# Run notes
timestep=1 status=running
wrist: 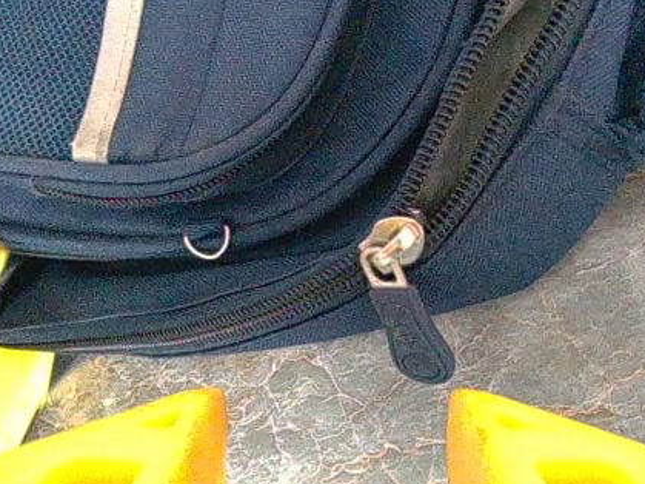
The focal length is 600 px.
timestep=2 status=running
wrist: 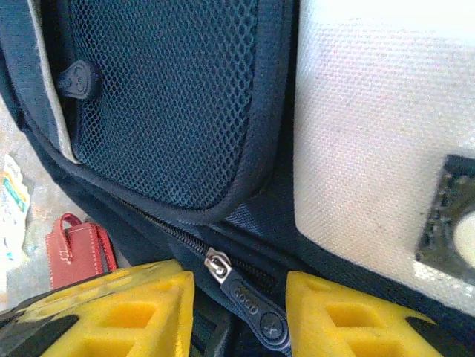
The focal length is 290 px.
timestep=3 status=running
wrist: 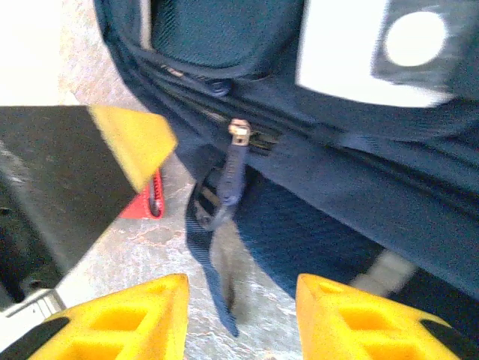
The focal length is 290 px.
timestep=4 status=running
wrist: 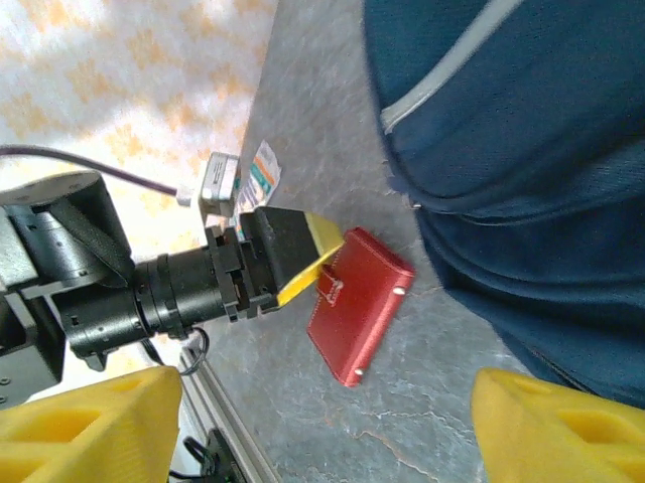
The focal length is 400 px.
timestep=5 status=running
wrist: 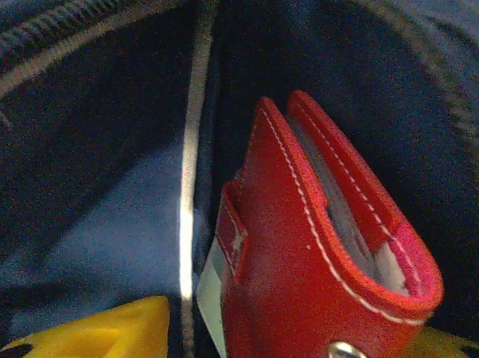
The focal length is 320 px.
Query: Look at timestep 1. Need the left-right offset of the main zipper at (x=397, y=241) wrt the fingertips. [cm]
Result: 1.2 centimeters right
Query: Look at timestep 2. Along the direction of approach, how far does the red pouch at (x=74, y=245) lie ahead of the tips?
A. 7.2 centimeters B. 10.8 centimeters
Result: B
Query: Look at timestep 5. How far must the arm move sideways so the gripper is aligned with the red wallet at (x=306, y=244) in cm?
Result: 1.2 centimeters right
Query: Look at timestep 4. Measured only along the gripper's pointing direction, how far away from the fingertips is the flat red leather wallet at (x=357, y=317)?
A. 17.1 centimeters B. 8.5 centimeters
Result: A
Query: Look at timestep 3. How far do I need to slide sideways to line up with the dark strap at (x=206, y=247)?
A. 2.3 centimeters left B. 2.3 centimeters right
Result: A
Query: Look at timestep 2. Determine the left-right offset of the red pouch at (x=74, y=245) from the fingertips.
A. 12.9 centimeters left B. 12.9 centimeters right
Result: A
